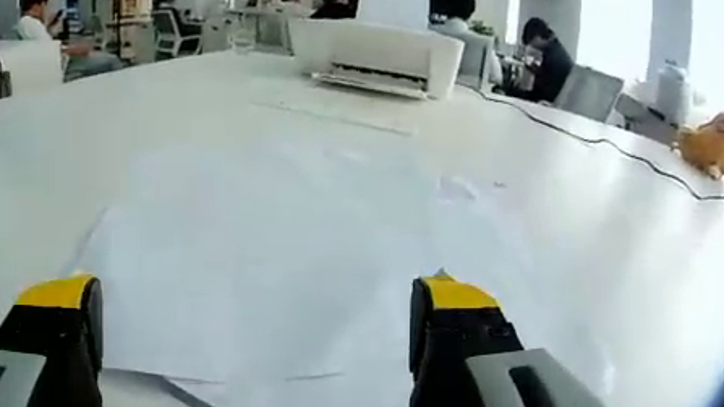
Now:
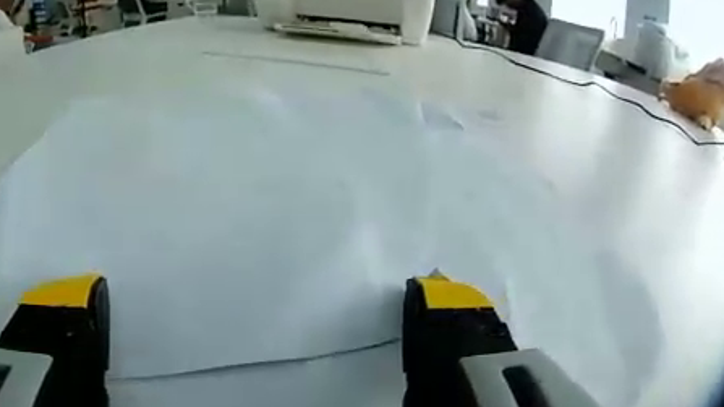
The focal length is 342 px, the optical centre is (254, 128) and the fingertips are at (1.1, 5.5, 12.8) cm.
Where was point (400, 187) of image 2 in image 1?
[414, 248]
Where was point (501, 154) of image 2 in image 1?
[503, 223]
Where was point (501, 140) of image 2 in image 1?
[506, 209]
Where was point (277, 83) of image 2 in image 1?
[310, 140]
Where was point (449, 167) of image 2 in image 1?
[454, 233]
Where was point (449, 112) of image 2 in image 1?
[463, 180]
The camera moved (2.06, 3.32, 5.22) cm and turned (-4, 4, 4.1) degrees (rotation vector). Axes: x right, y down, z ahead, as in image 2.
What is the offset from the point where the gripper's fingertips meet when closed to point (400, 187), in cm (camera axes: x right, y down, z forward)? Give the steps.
In image 1: (414, 248)
Lens distortion: too large to triangulate
Depth: about 18.0 cm
Right of the camera: about 8.3 cm
Down from the camera: about 3.3 cm
From the fingertips = (right, down, depth) - fingertips = (8.3, 3.3, 18.0) - (1.1, 5.5, 12.8) = (7.2, -2.2, 5.2) cm
Between the fingers? no
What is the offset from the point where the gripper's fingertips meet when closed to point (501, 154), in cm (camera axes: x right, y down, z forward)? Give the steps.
In image 1: (503, 223)
Lens distortion: too large to triangulate
Depth: about 21.0 cm
Right of the camera: about 18.7 cm
Down from the camera: about 2.0 cm
From the fingertips = (right, down, depth) - fingertips = (18.7, 2.0, 21.0) - (1.1, 5.5, 12.8) = (17.6, -3.5, 8.2) cm
Between the fingers? no
